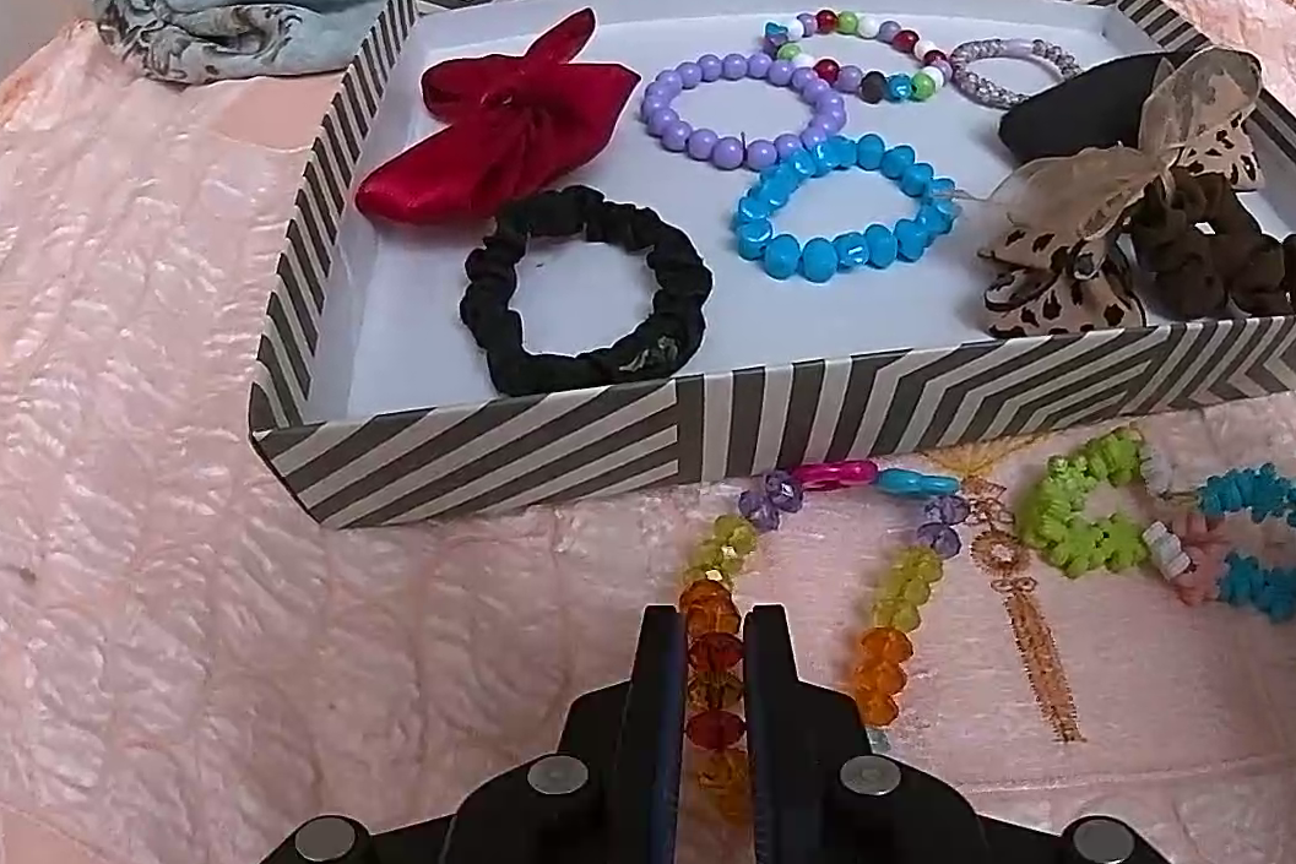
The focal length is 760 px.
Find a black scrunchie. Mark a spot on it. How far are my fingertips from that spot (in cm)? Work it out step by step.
Where the fingertips would meet: pixel (716, 631), depth: about 13.1 cm
Black scrunchie: pixel (666, 340), depth: about 16.4 cm
Ahead = object depth - fingertip depth = 16.4 - 13.1 = 3.3 cm
Right of the fingertips: about -1.1 cm
Down from the fingertips: about -5.6 cm
Total distance = sqrt(ahead^2 + right^2 + down^2) = sqrt(3.3^2 + (-1.1)^2 + (-5.6)^2) = 6.6 cm
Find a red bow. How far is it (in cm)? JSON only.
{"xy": [530, 119], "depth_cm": 19.3}
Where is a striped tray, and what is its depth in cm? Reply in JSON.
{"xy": [475, 456], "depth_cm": 13.0}
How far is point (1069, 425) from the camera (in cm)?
16.1
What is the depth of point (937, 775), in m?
0.120
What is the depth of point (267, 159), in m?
0.231
